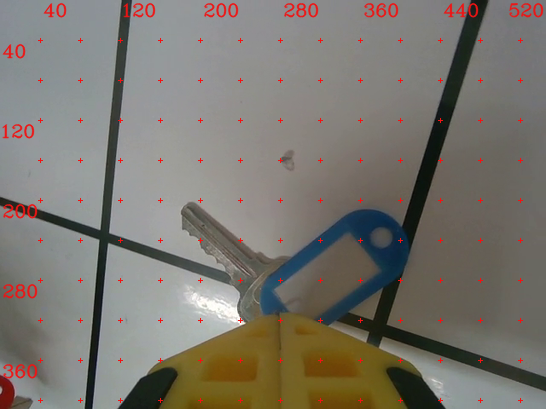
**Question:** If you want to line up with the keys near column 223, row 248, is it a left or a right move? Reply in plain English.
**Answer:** Left, I think.

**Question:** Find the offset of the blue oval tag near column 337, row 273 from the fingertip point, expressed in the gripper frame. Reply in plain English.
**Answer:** Looks like 0.7 inches right, 0.4 inches up and 0.5 inches forward.

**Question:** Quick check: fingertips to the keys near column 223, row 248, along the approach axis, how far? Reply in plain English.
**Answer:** Close to 1.0 inches.

